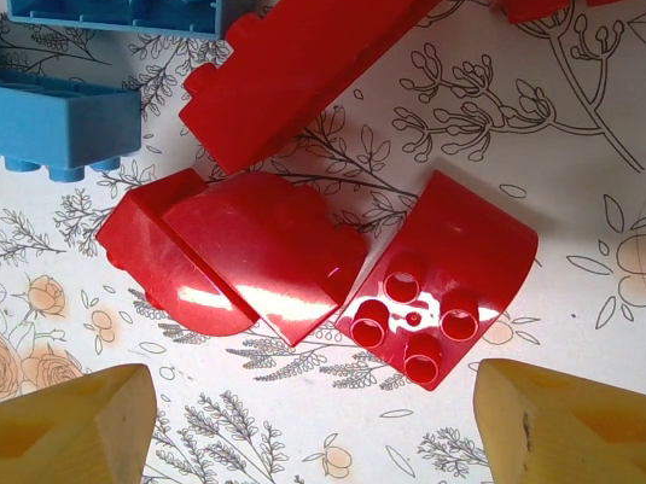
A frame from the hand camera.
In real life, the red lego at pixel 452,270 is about 5.0 cm long.
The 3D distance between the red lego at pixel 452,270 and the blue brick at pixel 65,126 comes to 10.4 cm.
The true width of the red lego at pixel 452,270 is 3.1 cm.
